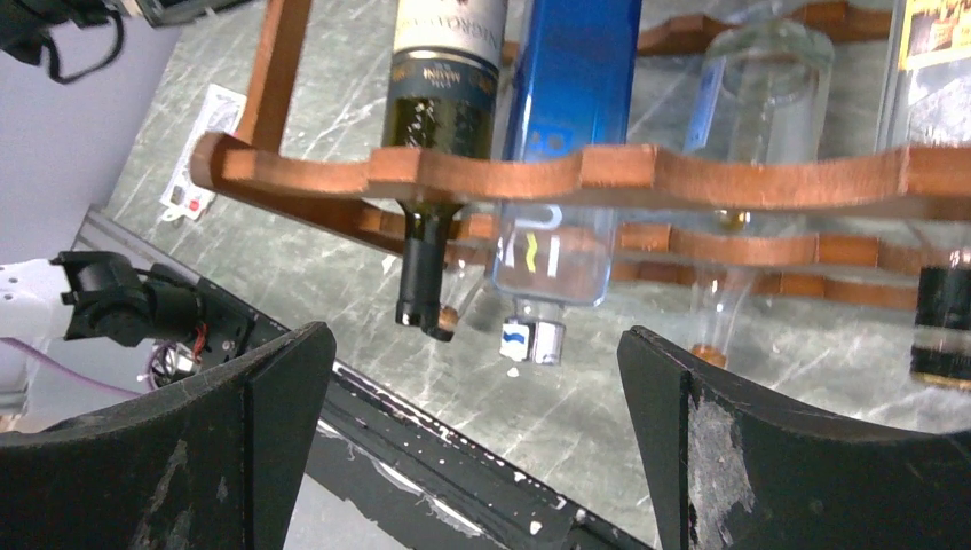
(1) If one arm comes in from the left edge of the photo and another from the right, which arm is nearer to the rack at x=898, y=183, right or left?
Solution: right
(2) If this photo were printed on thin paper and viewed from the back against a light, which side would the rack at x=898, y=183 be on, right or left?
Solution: left
